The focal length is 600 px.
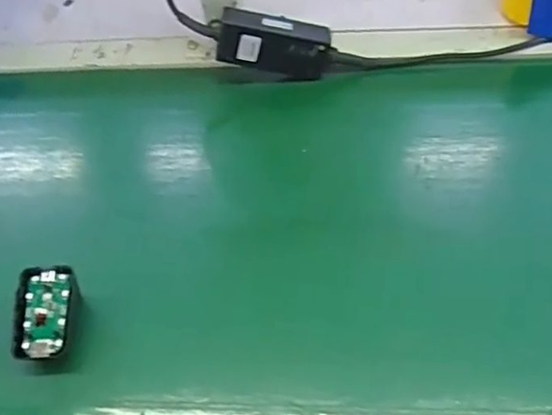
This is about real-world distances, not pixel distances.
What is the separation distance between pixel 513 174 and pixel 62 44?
560 mm

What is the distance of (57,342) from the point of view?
1.474 feet

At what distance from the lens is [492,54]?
650 millimetres

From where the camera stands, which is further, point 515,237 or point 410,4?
point 410,4

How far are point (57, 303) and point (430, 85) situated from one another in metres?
0.455

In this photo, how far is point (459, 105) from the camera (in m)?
0.680

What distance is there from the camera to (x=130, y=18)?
31.19 inches

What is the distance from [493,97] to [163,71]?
1.248 feet

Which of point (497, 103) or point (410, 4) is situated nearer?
point (497, 103)

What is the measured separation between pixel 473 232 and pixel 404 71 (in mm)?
205

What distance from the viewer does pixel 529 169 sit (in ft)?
2.150

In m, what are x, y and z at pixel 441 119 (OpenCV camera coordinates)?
(0.192, -0.102, 0.691)

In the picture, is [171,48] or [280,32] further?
[171,48]

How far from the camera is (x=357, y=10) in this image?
2.419 feet

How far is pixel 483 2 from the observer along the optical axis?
71.7cm

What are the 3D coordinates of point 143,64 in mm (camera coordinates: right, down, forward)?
(-155, -167, 704)

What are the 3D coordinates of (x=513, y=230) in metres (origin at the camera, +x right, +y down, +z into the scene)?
(0.265, 0.026, 0.670)

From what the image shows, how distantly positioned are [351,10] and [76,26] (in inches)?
13.93

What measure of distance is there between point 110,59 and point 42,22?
15.0cm

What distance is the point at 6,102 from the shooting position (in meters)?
0.754

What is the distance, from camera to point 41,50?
73.4cm
